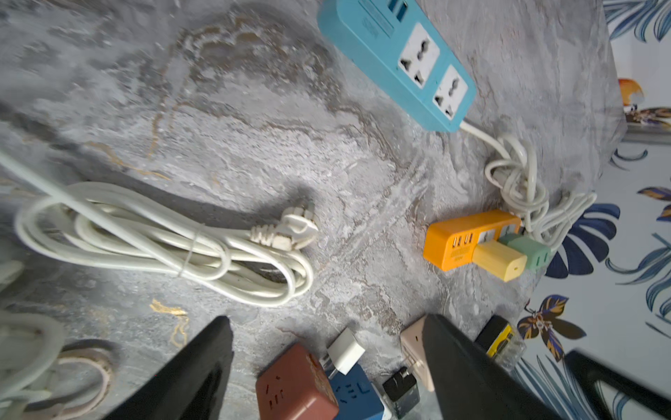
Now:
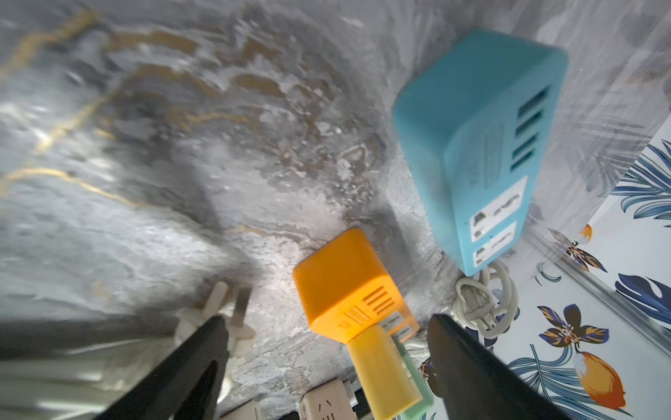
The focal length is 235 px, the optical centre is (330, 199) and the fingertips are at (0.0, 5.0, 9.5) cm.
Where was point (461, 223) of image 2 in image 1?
[392, 67]
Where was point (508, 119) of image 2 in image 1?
out of view
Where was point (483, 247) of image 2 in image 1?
[438, 95]
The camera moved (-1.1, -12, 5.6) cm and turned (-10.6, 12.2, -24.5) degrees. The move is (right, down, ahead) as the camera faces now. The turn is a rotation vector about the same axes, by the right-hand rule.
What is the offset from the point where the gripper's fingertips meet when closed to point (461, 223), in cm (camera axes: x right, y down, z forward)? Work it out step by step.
Same point in image 1: (392, 67)
Lens distortion: small, but non-square pixels can throw off triangulation
Depth ≈ 11.6 cm
Right of the camera = (x - centre x) × depth / focal length = (461 - 330) × 11.6 / 235 = 6.5 cm
Down from the camera = (y - centre y) × depth / focal length = (223 - 199) × 11.6 / 235 = 1.2 cm
From the fingertips = (right, down, depth) - fingertips = (6.5, 1.2, 11.6) - (0.0, 5.0, 9.5) = (6.5, -3.8, 2.1) cm
Is that point where the fingertips would close? no
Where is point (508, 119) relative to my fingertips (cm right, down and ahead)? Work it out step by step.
Same point in image 1: out of view, so can't triangulate
Depth ≈ 8.2 cm
Right of the camera ≈ 6.2 cm
Down from the camera ≈ -2.6 cm
From the fingertips = (right, down, depth) - fingertips = (6.2, -2.6, 8.2) - (0.0, 5.0, 9.5) = (6.2, -7.6, -1.3) cm
Is that point where the fingertips would close? no
